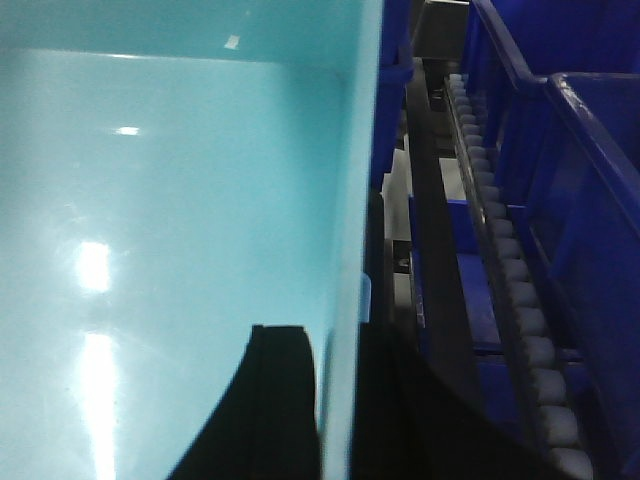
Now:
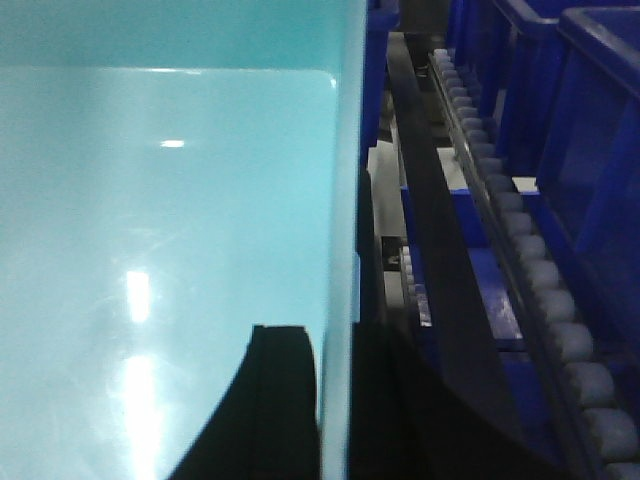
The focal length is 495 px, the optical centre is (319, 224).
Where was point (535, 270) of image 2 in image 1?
[516, 290]
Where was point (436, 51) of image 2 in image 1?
[451, 76]
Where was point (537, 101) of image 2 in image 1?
[528, 144]
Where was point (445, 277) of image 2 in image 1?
[437, 293]
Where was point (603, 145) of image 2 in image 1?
[573, 193]
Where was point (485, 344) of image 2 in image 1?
[464, 350]
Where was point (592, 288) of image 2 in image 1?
[559, 308]
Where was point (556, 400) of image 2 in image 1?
[520, 397]
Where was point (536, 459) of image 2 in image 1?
on the gripper
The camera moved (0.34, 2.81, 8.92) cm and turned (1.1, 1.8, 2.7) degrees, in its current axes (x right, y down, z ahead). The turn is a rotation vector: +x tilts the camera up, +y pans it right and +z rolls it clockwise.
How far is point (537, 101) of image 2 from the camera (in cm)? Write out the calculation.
Match in image 1: (528, 144)
Lens distortion: small
With the camera's turn undone = (528, 144) rotated by (-1.1, -1.8, -2.7) degrees = (506, 145)
Parallax in y = 145 - 101 = 44 px
Pixels from centre = 145 - 224 = -79 px
Depth = (focal length * move down - pixels from centre * move ahead) / parallax = (495 * 2.81 - (-79) * 8.92) / 44 = (1390.95 - (-704.68)) / 44 = 2095.63 / 44 = 47.6 cm
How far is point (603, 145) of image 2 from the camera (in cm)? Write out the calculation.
Match in image 1: (573, 193)
Lens distortion: small
With the camera's turn undone = (573, 193) rotated by (-1.1, -1.8, -2.7) degrees = (552, 192)
Parallax in x = 552 - 603 = -51 px
Pixels from centre = 552 - 319 = 233 px
Depth = (focal length * move right - pixels from centre * move ahead) / parallax = (495 * 0.34 - 233 * 8.92) / (-51) = (168.3 - 2078.36) / (-51) = -1910.06 / (-51) = 37.5 cm
